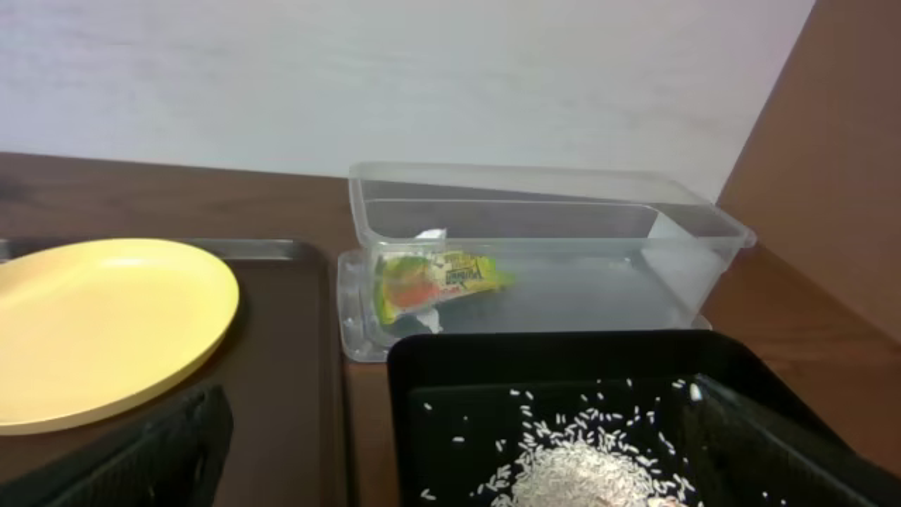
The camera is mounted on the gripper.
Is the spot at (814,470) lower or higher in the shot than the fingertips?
Lower
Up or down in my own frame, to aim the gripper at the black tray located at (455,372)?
down
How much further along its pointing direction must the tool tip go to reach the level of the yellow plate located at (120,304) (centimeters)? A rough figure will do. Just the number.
22
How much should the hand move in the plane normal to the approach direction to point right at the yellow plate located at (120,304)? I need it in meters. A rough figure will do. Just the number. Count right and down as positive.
[-0.24, 0.10]
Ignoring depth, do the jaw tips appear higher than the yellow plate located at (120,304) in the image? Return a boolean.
False
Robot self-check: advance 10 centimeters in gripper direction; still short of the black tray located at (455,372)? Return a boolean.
True
